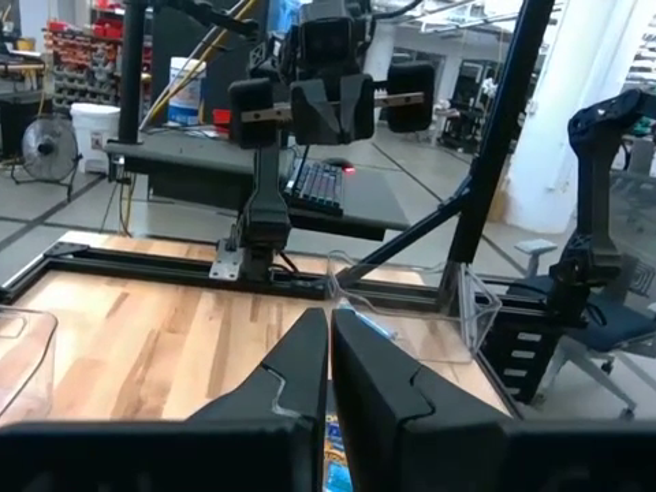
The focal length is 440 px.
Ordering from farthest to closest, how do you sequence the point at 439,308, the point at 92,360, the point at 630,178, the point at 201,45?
the point at 630,178
the point at 201,45
the point at 439,308
the point at 92,360

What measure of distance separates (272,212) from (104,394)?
0.361 m

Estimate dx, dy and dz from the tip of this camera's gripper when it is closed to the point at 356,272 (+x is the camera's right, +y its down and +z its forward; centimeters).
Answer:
(4.9, 2.9, 72.0)

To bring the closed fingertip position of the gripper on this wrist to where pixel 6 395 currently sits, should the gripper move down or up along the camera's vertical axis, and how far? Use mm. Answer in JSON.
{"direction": "down", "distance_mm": 147}

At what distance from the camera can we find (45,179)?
132.06 inches

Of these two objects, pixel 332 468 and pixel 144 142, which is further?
pixel 144 142

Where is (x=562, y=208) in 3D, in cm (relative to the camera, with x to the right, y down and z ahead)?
(195.3, -31.5, 389.1)

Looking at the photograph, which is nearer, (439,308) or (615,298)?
(439,308)

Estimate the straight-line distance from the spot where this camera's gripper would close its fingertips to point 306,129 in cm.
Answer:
28.2

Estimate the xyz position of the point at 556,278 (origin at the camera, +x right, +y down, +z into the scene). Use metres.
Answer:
(0.430, 0.061, 0.875)

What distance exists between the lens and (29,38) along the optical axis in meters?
3.853

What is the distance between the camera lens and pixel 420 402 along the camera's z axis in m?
0.063

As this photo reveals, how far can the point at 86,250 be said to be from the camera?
754 millimetres

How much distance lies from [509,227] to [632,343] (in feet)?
7.230

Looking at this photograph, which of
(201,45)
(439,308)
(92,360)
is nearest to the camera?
(92,360)

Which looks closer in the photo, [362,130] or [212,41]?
[362,130]

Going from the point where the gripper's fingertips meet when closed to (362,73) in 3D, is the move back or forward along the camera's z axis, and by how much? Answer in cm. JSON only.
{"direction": "forward", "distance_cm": 25.5}

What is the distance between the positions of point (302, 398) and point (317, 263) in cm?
80.6

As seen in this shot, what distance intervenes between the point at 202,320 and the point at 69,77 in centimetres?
418.1

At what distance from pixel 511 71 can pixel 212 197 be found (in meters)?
0.769

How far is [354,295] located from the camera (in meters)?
0.775

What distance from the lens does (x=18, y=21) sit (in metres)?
3.763

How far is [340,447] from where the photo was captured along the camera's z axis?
1.460ft

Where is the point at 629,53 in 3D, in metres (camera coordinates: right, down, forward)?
(2.205, -1.414, 3.459)

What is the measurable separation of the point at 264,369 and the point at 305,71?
33.7cm

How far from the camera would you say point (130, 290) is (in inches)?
26.92

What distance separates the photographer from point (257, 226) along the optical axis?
717mm
